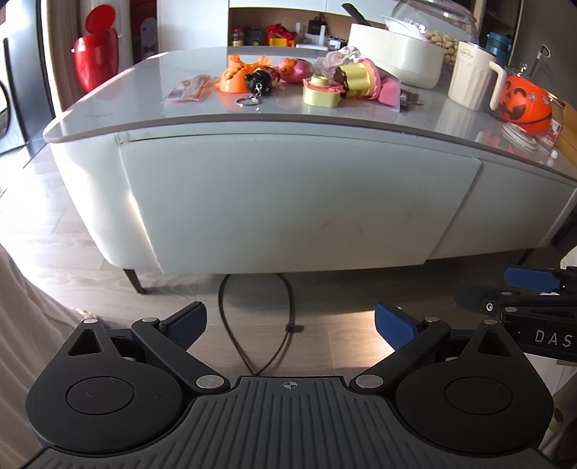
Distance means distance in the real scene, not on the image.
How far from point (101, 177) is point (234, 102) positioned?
0.574 ft

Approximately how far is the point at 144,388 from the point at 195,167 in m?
0.24

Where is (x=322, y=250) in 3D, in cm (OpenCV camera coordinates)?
(4.6, 1.7, 37.5)

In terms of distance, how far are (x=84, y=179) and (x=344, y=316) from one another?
510 mm

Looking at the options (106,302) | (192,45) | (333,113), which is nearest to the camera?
(333,113)

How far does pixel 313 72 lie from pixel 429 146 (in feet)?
0.58

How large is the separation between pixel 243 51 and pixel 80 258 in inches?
26.51

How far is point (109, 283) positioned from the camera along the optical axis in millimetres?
522

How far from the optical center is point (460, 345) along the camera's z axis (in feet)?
0.25

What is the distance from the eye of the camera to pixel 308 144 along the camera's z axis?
9.85 inches

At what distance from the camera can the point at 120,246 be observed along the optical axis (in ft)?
1.12

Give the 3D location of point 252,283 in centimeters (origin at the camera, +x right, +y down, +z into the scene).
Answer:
(-8.0, 9.6, 56.0)

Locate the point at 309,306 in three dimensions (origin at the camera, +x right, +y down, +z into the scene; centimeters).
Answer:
(4.1, 13.9, 53.6)

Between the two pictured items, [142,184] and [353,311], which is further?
[353,311]

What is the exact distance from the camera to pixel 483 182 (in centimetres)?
31.5

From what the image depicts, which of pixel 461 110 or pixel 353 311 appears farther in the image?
pixel 353 311

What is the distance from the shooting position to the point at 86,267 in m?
0.54

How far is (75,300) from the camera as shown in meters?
0.47

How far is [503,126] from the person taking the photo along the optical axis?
36.9cm

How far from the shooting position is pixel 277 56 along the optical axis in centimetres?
47.0

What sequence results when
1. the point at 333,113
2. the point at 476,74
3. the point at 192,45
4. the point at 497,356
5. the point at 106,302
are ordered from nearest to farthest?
the point at 497,356 < the point at 333,113 < the point at 476,74 < the point at 106,302 < the point at 192,45

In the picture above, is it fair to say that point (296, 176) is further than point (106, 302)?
No

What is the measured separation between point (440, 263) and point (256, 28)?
166.2cm
